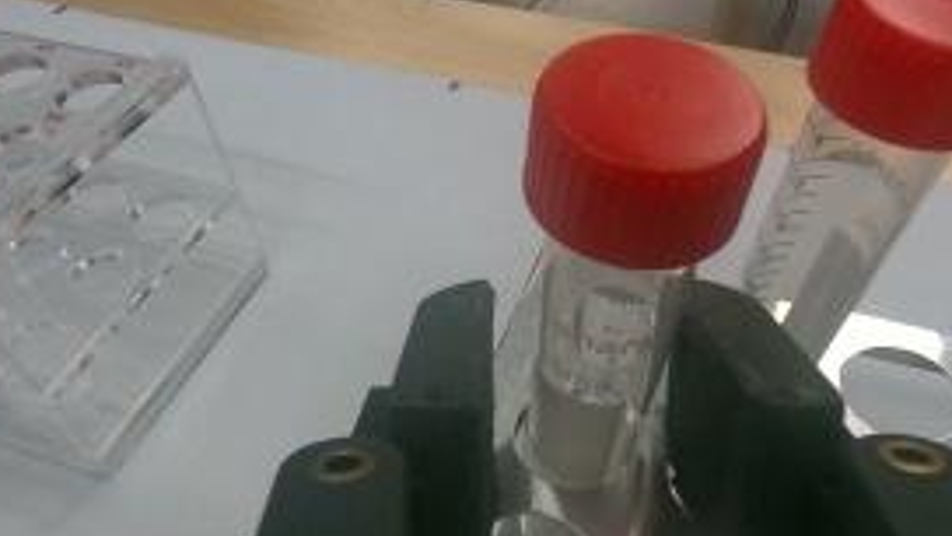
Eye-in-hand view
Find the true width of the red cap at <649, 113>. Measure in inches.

0.7 in

